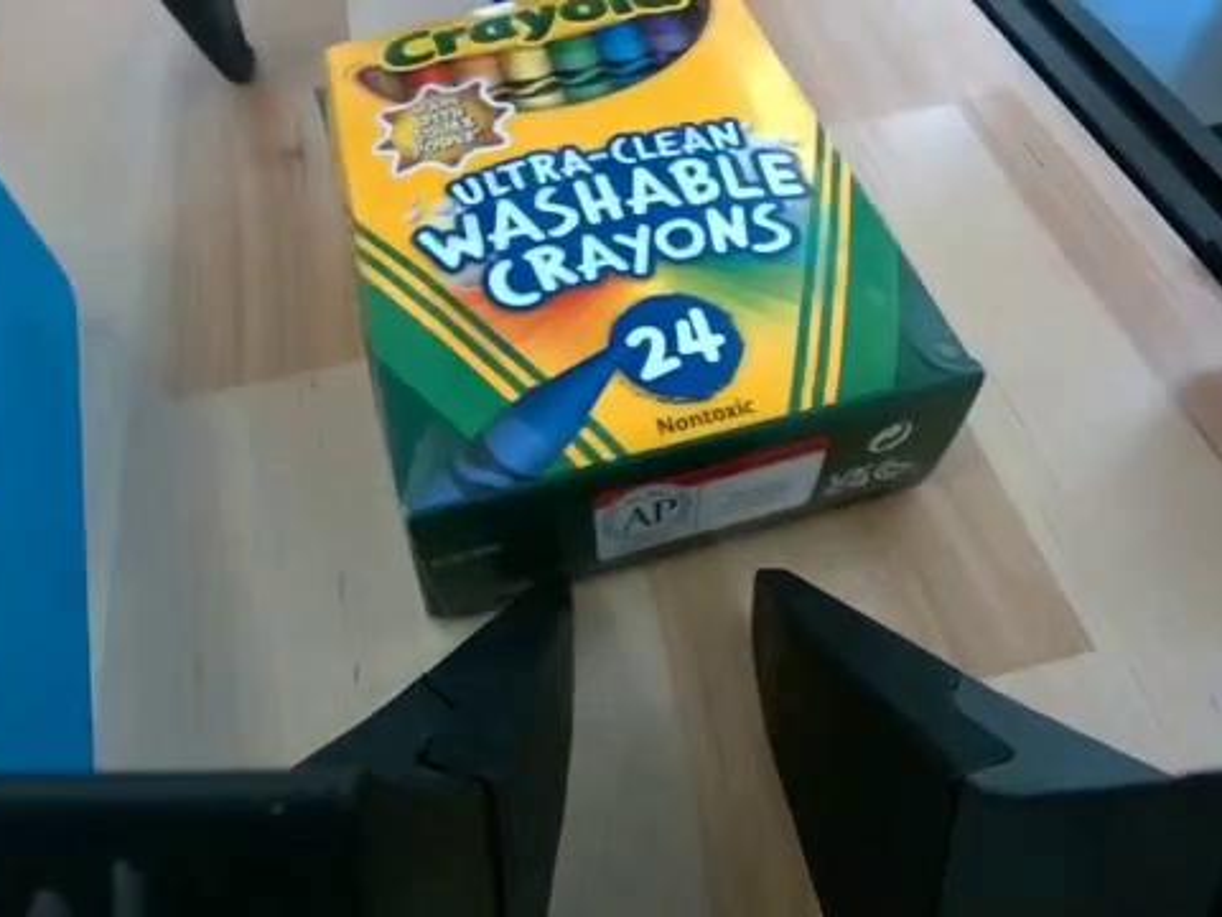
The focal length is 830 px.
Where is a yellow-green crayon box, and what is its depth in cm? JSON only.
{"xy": [673, 370], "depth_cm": 9.7}
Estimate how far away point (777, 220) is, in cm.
10.8
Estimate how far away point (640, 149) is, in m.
0.11
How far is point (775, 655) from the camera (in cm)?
9.5
